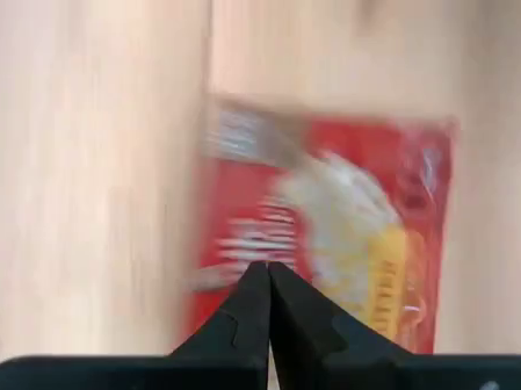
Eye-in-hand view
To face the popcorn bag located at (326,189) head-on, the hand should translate 3cm right and 1cm up.
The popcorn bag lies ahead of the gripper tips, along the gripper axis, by 6cm.
